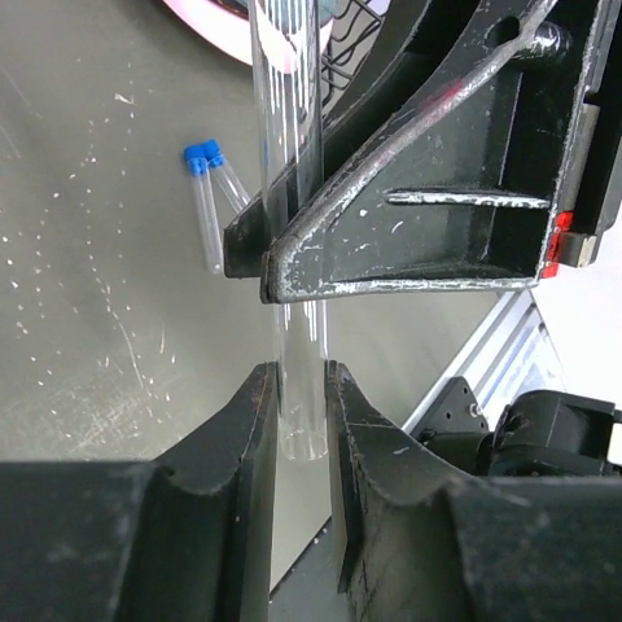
Question: Left/right offset of the blue-capped vial at (193,154) with respect to the end effector in inches? Positive means left.
Answer: 2.9

Question: what depth is the long thin tube at (285,25) at
(in inches)
Answer: 3.9

Question: If the hand keeps moving straight where it points, how far until the fingertips are level with the blue-capped vial at (193,154) in inches?
Answer: 8.3

